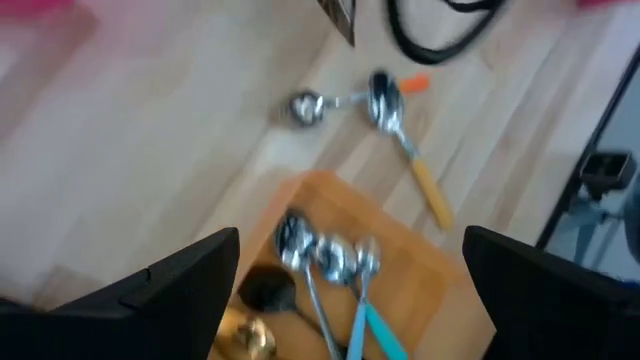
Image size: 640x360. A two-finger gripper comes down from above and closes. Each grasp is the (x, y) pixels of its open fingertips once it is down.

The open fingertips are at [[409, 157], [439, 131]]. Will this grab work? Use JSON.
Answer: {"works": false, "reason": "finger_hits_object"}

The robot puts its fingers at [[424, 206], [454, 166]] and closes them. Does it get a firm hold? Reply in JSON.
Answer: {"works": false, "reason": "off_balance"}

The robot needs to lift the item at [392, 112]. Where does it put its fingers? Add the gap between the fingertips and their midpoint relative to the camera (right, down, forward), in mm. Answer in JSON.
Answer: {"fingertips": [[396, 161], [416, 141]], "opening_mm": 32, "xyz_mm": [88, -33, 338]}

